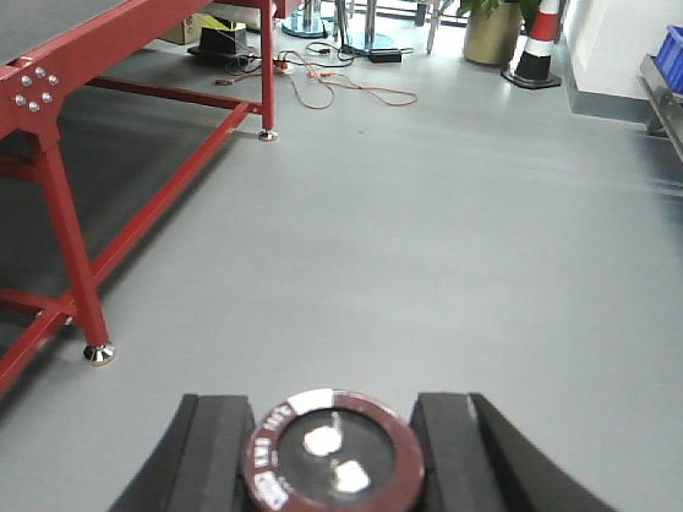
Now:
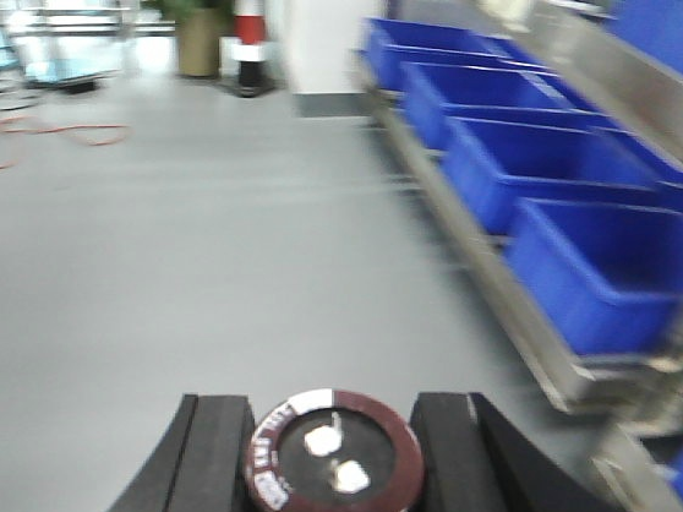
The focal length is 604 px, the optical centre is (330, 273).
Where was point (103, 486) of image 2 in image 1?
[170, 389]
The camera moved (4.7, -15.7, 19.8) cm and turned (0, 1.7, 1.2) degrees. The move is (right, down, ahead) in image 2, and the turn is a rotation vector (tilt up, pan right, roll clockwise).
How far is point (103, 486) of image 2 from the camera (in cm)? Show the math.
Match in image 1: (170, 389)
Lens distortion: small
Corrected for the turn = (170, 389) rotated by (0, -1.7, -1.2) degrees = (153, 394)
Disparity in y = 394 − 486 = -92 px
Pixels from centre = 394 − 273 = 121 px
Depth = (focal length × move down − pixels from centre × move ahead) / disparity = (604 × (-15.7) − 121 × 19.8) / (-92) = (-9482.8 − 2395.8) / (-92) = -11878.6 / (-92) = 129.1 cm
